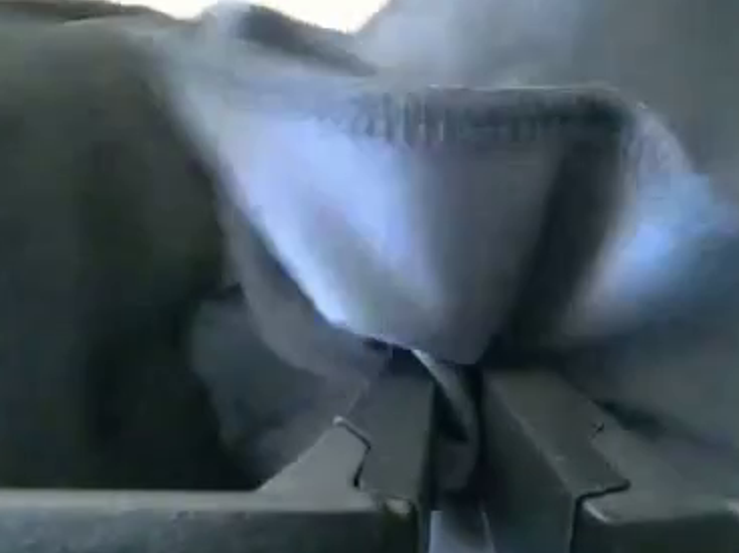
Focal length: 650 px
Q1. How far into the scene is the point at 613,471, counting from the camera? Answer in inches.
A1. 2.4 inches, roughly.

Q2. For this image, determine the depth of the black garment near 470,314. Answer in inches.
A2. 3.6 inches from the camera.

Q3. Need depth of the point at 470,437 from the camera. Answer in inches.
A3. Estimated at 3.6 inches.

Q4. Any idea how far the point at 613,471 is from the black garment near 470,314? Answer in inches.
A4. Somewhere around 1.4 inches.

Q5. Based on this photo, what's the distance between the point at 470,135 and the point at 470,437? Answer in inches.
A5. My estimate is 1.6 inches.

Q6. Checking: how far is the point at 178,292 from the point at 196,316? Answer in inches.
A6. Around 0.2 inches.

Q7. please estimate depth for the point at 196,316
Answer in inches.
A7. Around 5.0 inches.

